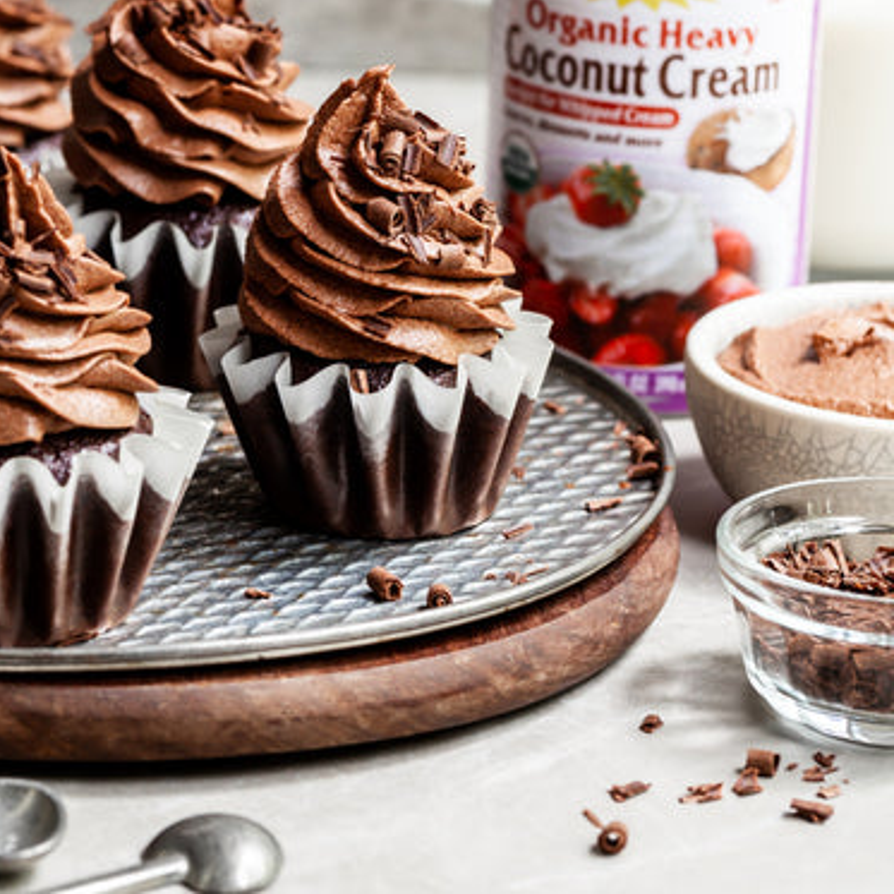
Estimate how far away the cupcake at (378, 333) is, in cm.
76.6
